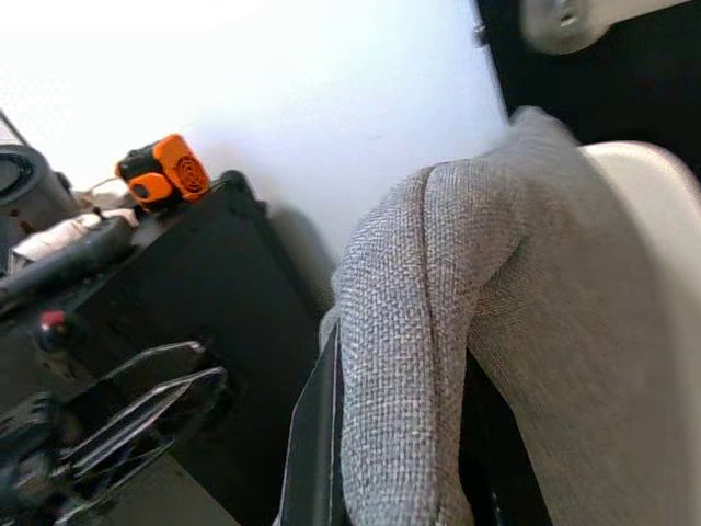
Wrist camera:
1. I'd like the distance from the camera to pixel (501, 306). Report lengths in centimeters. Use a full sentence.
The camera is separated from pixel (501, 306) by 9.7 centimeters.
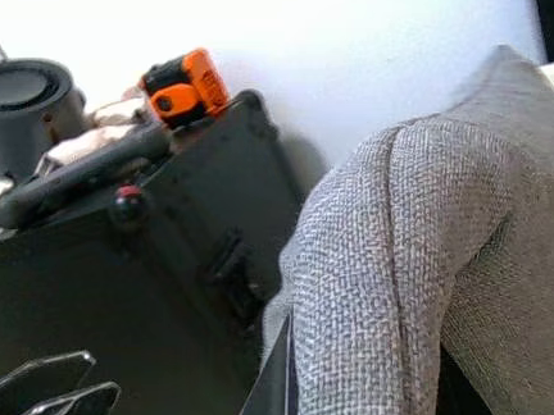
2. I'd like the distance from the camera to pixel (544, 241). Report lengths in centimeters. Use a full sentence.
The camera is separated from pixel (544, 241) by 11.0 centimeters.
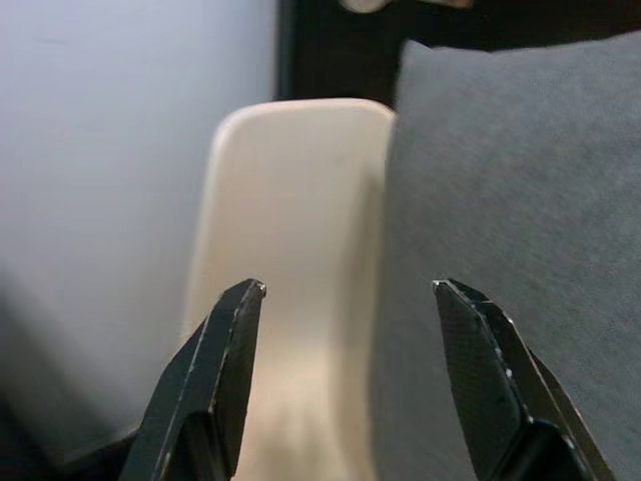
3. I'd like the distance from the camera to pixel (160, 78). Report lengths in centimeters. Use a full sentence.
The camera is separated from pixel (160, 78) by 43.3 centimeters.
